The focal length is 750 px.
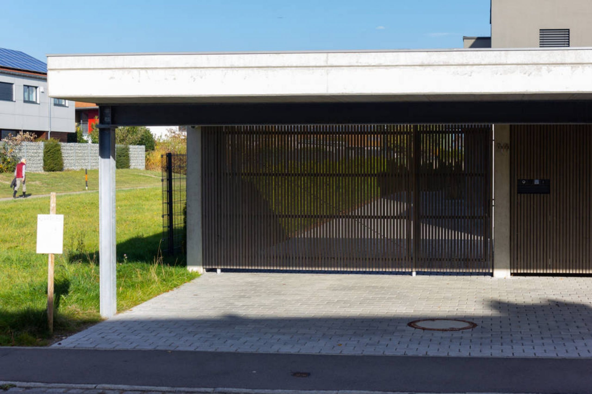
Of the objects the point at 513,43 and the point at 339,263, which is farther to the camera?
the point at 513,43

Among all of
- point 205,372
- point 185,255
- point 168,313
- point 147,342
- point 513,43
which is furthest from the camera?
point 513,43

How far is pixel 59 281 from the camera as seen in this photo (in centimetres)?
1152

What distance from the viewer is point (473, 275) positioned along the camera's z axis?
13352mm

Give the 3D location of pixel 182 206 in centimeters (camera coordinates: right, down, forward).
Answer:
(-253, 22, 1656)

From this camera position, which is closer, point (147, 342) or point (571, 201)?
point (147, 342)

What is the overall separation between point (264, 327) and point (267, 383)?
8.26ft

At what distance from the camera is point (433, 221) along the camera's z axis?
42.6ft

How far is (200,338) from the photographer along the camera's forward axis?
862 centimetres

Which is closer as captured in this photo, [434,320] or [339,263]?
[434,320]

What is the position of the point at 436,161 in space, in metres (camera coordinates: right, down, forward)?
(2.43, -0.61, 12.91)

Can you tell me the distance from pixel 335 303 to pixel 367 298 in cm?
59

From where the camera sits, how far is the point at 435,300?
11.1m

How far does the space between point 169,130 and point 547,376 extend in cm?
5963

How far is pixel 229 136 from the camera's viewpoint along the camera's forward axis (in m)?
13.5

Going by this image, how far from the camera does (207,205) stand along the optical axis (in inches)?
539

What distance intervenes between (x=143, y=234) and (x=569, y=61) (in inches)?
537

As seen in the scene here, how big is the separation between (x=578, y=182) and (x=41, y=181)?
30.7 m

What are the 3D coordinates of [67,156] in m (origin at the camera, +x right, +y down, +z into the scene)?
(-13.82, -2.48, 45.12)

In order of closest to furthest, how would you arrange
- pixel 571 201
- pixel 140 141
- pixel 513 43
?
1. pixel 571 201
2. pixel 513 43
3. pixel 140 141

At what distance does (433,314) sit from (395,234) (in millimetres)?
3296

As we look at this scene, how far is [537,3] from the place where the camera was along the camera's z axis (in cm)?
2095

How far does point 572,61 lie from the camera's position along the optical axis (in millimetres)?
8398
